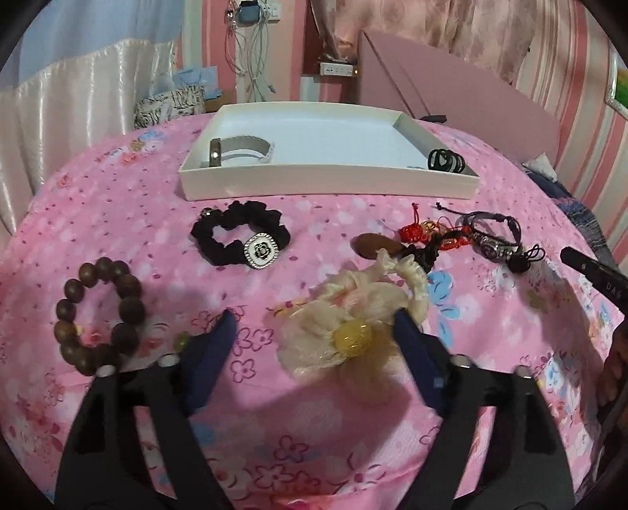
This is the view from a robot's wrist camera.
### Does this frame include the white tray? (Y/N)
Y

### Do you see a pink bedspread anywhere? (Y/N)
Y

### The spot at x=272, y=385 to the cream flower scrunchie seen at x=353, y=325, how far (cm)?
5.2 cm

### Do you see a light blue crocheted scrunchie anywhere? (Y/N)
N

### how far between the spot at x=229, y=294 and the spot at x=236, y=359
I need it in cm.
4.4 cm

